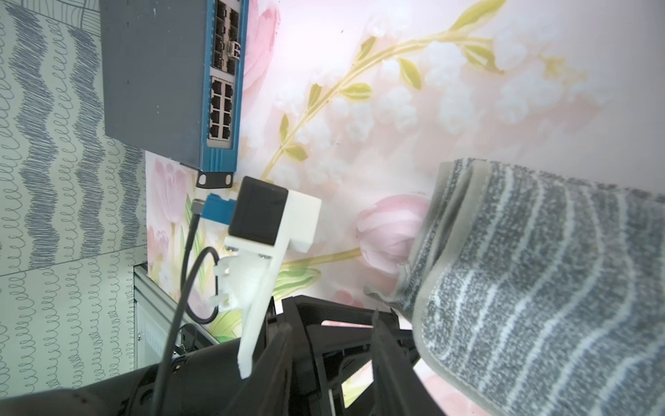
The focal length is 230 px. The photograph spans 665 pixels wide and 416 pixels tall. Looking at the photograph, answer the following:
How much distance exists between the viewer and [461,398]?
17.0 centimetres

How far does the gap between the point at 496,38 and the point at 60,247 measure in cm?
63.4

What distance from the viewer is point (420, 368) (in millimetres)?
184

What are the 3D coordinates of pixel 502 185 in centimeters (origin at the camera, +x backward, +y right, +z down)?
(-13.6, 10.1, -1.1)

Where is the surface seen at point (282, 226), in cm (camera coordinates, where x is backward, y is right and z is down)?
(-12.5, -2.5, 1.1)

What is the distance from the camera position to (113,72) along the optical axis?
0.345 m

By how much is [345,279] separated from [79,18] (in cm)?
52.0

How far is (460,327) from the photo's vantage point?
150mm

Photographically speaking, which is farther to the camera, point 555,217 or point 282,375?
point 555,217

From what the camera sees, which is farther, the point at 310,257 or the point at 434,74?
the point at 310,257

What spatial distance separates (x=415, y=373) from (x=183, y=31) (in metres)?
0.334

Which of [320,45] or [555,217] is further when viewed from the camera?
[320,45]

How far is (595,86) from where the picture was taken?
12.5 centimetres

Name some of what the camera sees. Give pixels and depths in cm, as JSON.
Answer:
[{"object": "dark grey network switch", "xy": [158, 79], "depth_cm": 27.8}, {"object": "cloth", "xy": [539, 274], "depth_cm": 12.6}]

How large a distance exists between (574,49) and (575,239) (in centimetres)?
9.8

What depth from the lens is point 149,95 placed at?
291mm

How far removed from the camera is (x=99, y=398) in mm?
105

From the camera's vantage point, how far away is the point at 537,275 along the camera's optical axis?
127 mm
